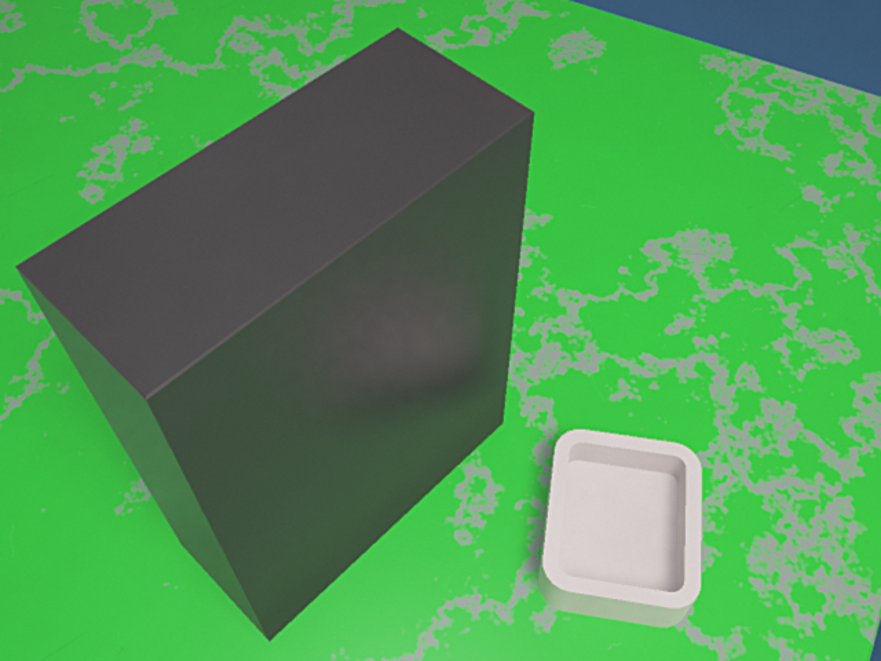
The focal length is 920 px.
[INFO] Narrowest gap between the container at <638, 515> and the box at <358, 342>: 4.0 cm
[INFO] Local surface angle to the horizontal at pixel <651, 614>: 90 deg
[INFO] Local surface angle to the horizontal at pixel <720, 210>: 0 deg
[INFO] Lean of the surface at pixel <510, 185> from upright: 0 deg
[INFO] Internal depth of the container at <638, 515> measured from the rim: 2.2 cm
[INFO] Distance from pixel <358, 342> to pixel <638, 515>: 23.7 cm
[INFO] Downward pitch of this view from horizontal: 54 deg
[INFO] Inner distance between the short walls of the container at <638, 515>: 8.1 cm
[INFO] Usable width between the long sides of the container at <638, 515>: 6.6 cm
